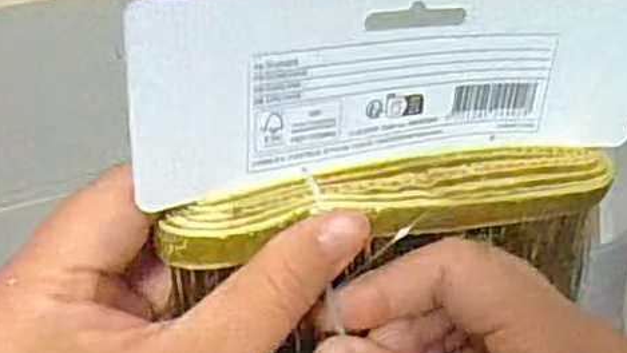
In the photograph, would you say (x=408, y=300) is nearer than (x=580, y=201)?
Yes

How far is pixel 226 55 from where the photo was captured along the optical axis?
0.21 metres

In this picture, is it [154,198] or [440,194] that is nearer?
[154,198]

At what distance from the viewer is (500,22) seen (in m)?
0.24

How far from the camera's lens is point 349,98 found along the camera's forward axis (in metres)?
0.23

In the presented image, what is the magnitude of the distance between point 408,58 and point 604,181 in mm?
78

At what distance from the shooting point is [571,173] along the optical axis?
0.842 ft

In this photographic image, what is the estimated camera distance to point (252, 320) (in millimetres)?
202

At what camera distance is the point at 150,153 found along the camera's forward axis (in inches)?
8.17

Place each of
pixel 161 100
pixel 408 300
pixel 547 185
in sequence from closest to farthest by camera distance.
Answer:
pixel 161 100, pixel 408 300, pixel 547 185

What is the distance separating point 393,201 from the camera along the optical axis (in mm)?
230

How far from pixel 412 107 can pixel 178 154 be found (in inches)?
2.84

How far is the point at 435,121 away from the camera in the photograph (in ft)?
0.82

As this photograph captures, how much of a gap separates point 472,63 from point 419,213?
0.163 feet

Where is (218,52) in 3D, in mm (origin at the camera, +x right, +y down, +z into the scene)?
(-24, -31, 206)

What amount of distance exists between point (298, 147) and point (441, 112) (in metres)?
0.05

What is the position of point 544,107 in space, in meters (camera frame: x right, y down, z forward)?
(0.073, -0.022, 0.258)

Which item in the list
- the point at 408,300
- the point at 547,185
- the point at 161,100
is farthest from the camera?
the point at 547,185

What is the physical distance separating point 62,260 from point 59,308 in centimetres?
1.1

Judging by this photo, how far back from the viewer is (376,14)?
223 mm

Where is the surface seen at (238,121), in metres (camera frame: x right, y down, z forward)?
(-0.020, -0.015, 0.216)

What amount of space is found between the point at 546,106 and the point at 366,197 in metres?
0.07

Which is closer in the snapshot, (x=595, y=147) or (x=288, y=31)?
(x=288, y=31)
